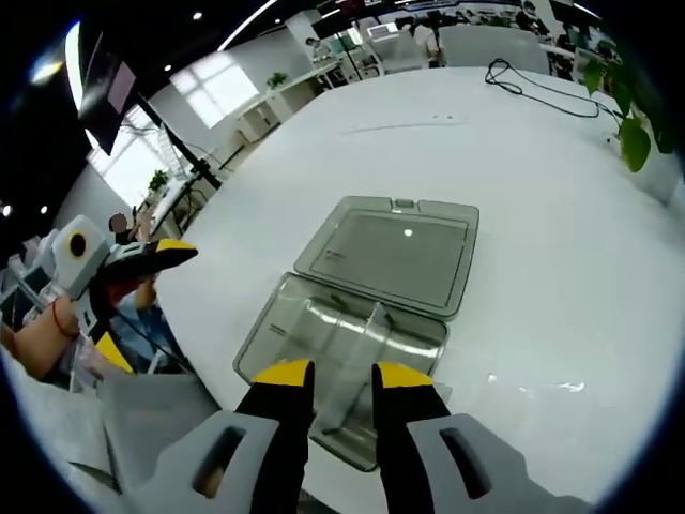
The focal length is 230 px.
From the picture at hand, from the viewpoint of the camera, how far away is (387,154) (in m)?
0.343

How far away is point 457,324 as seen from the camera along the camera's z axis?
0.167 metres

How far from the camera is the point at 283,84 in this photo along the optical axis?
301.7 cm

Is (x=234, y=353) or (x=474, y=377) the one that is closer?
(x=474, y=377)

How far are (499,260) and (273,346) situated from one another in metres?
0.239

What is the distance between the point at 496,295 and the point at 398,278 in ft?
0.296

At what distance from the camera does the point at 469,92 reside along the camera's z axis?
0.385m

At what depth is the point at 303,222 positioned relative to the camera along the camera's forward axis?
1.096ft

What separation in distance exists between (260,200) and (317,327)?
0.334 m

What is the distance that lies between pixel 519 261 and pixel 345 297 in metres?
0.169

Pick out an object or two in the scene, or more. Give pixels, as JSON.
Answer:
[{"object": "clear divider", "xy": [363, 338]}]

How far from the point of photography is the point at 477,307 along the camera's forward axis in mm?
166

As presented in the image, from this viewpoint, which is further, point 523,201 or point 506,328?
point 523,201

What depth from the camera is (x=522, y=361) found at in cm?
12.3

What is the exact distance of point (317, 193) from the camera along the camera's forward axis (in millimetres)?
363

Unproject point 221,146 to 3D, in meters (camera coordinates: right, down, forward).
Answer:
(-2.580, -2.453, 3.831)

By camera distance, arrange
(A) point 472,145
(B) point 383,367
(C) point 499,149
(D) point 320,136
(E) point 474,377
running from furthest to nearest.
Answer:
(D) point 320,136
(A) point 472,145
(C) point 499,149
(E) point 474,377
(B) point 383,367

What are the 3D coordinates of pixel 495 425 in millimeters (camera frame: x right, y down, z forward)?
(113, 122, 106)
